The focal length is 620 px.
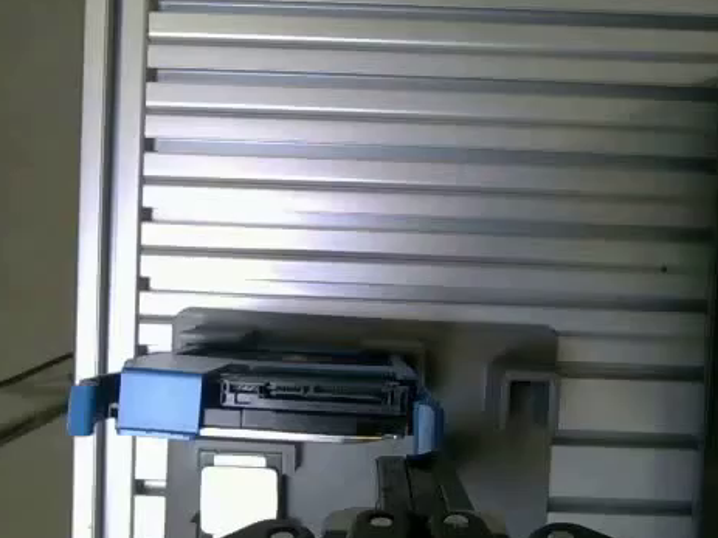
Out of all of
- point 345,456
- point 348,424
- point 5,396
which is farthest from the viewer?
point 5,396

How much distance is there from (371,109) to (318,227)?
73 millimetres

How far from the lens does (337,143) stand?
1.153ft

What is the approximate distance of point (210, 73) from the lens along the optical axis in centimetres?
35.4

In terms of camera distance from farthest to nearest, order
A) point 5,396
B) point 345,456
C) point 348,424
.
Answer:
point 5,396, point 345,456, point 348,424

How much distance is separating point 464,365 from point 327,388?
0.16 m

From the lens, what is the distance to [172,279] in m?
0.35

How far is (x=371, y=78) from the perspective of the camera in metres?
0.35

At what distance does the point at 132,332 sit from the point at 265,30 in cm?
18.8

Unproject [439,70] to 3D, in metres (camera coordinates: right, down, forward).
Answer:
(0.045, -0.111, 0.350)

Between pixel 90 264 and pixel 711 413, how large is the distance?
0.36 meters

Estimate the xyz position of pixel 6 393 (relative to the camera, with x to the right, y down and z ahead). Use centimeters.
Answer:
(-67.3, 23.7, 115.2)

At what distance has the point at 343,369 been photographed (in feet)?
0.71

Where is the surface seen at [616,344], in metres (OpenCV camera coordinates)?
(0.146, 0.043, 0.345)

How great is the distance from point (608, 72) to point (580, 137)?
40mm

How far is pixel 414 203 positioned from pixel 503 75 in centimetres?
8.8

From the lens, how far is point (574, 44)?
349 millimetres

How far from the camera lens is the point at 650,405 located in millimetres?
344

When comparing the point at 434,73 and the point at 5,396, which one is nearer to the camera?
the point at 434,73

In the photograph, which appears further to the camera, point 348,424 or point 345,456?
point 345,456

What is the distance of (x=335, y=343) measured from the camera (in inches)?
13.66

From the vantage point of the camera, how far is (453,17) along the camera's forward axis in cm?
35.1

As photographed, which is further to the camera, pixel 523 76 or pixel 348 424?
pixel 523 76
